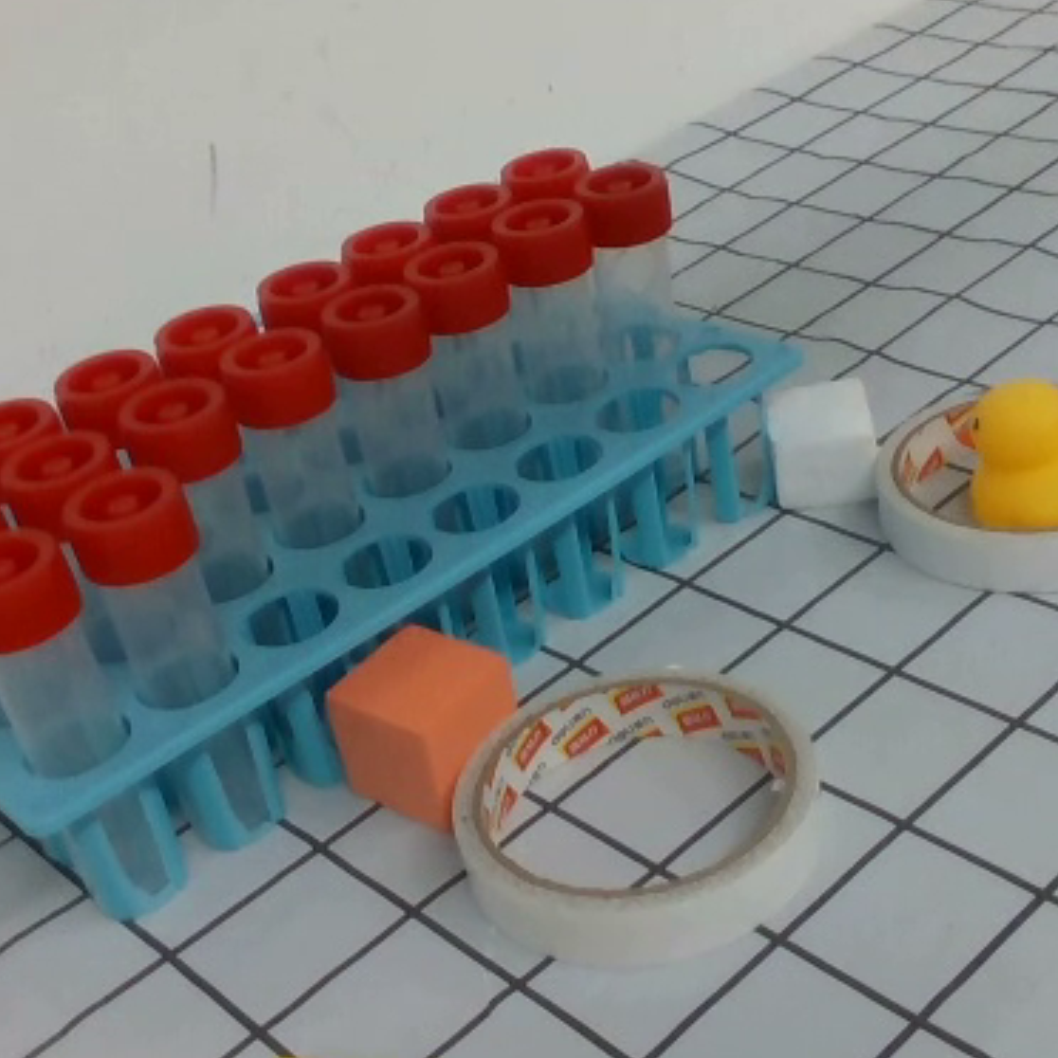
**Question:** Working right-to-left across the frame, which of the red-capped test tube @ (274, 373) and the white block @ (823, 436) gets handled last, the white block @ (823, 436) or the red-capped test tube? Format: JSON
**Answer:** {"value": "the red-capped test tube"}

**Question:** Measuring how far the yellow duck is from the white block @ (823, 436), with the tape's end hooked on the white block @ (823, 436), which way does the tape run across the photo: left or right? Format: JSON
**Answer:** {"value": "right"}

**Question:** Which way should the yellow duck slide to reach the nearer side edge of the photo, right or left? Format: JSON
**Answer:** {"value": "right"}

